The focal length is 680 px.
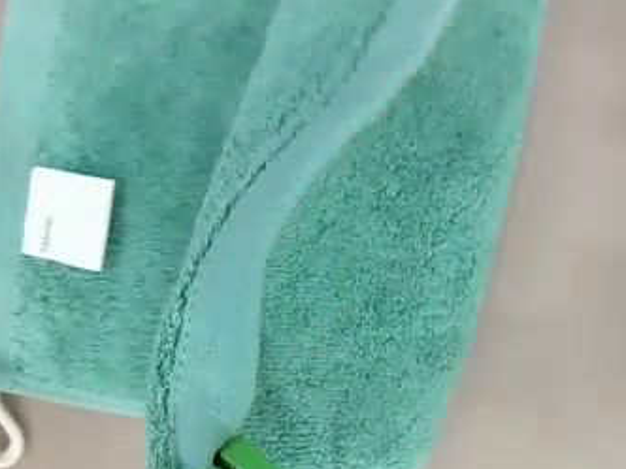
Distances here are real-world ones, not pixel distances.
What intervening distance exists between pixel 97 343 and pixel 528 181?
0.560ft

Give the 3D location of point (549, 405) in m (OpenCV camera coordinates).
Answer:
(0.101, 0.070, 0.272)

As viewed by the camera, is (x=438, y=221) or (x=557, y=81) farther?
(x=557, y=81)

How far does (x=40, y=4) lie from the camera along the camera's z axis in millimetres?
213

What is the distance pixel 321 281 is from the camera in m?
0.219

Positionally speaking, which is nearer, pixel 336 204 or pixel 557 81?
pixel 336 204

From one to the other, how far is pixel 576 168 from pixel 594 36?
0.053 m

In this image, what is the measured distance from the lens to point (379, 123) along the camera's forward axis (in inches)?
8.43

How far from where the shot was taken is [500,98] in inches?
9.28

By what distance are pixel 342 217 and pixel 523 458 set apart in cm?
14.2

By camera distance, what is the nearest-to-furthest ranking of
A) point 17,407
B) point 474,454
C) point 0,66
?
point 0,66
point 17,407
point 474,454

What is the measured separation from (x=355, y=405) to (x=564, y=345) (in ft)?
0.324

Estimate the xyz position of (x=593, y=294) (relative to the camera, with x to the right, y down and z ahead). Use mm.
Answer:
(116, 23, 266)

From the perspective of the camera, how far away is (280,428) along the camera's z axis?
0.732 ft

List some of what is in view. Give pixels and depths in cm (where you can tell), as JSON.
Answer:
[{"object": "white label", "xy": [68, 217], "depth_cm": 22.7}, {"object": "towel", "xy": [293, 134]}]

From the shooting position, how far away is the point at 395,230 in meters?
0.221

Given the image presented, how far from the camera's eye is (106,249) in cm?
23.0

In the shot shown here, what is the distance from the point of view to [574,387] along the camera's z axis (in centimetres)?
27.2
